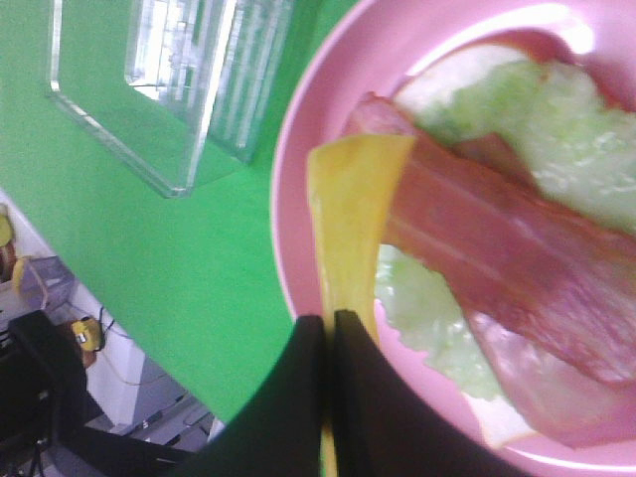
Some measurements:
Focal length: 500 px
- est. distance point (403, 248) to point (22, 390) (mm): 413
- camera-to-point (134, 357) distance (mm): 982
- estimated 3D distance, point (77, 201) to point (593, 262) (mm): 387
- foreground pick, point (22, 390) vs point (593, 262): point (593, 262)
